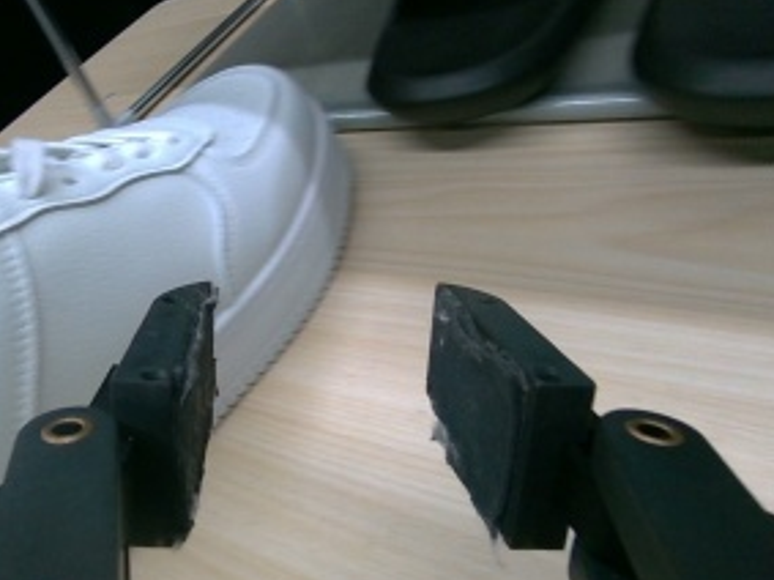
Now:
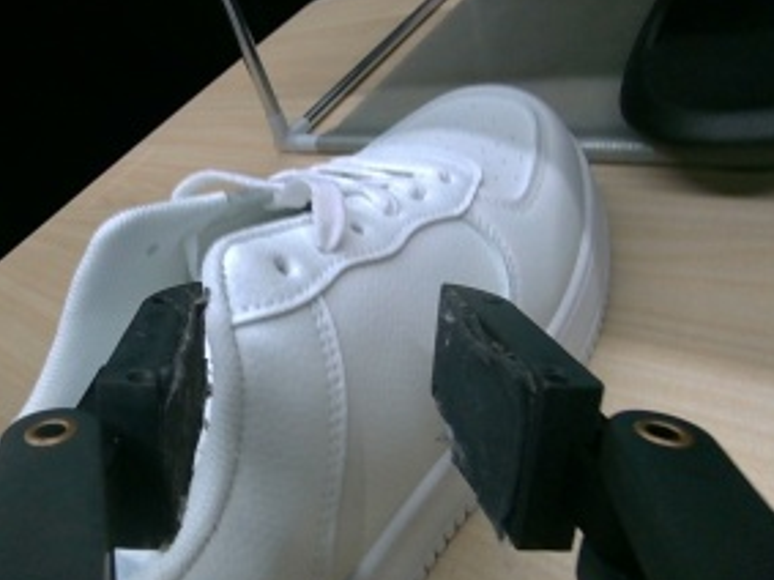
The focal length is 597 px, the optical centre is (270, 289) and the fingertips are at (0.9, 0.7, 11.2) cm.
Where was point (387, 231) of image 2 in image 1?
[98, 182]
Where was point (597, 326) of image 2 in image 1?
[330, 263]
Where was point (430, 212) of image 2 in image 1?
[148, 167]
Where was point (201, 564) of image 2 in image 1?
out of view
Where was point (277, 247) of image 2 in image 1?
out of view
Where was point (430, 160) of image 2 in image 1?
[171, 127]
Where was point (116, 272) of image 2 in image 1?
out of view
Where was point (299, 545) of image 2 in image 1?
out of view
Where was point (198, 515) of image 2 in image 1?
out of view
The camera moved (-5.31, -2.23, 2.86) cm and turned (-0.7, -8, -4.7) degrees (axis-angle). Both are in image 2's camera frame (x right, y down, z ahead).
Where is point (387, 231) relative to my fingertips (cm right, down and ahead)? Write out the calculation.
Same point in image 1: (98, 182)
Lens distortion: small
Corrected for the turn = (98, 182) rotated by (0.7, 8, 4.7) degrees = (194, 168)
Parallax in x = 194 - 387 = -193 px
Pixels from centre = 194 - 270 = -76 px
Depth = (focal length * move right - pixels from centre * move ahead) / parallax = (597 * (-5.31) - (-76) * 2.86) / (-193) = (-3170.07 - (-217.36)) / (-193) = -2952.71 / (-193) = 15.3 cm
Right of the camera = (x - centre x) * depth / focal length = (387 - 270) * 15.3 / 597 = 3.0 cm
Down from the camera = (y - centre y) * depth / focal length = (231 - 289) * 15.3 / 597 = -1.5 cm
Offset = (right, down, depth) - fingertips = (3.0, -1.5, 15.3) - (0.9, 0.7, 11.2) = (2.1, -2.2, 4.1) cm
Would closing now pinch that exact spot? no
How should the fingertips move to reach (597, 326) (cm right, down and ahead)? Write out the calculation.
Same point in image 1: (330, 263)
Lens distortion: small
Corrected for the turn = (330, 263) rotated by (0.7, 8, 4.7) degrees = (418, 264)
Parallax in x = 418 - 597 = -179 px
Pixels from centre = 418 - 270 = 148 px
Depth = (focal length * move right - pixels from centre * move ahead) / parallax = (597 * (-5.31) - 148 * 2.86) / (-179) = (-3170.07 - 423.28) / (-179) = -3593.35 / (-179) = 20.1 cm
Right of the camera = (x - centre x) * depth / focal length = (597 - 270) * 20.1 / 597 = 11.0 cm
Down from the camera = (y - centre y) * depth / focal length = (326 - 289) * 20.1 / 597 = 1.2 cm
Offset = (right, down, depth) - fingertips = (11.0, 1.2, 20.1) - (0.9, 0.7, 11.2) = (10.1, 0.5, 8.9) cm
Would closing now pinch that exact spot? no
